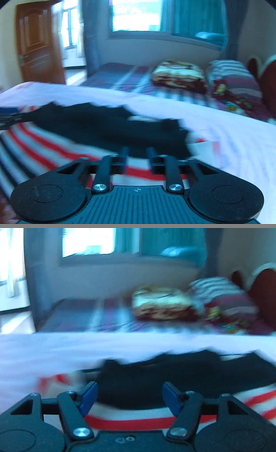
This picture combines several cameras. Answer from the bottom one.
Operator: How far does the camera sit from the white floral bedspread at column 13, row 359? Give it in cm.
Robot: approximately 25.0 cm
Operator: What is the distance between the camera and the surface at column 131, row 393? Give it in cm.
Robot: approximately 20.7 cm
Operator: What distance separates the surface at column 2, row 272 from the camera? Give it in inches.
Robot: approximately 93.3 in
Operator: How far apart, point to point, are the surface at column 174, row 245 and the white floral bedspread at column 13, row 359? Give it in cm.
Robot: approximately 191.7 cm
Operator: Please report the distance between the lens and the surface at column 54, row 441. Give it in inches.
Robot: approximately 2.0 in
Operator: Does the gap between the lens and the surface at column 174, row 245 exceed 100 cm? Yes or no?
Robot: yes
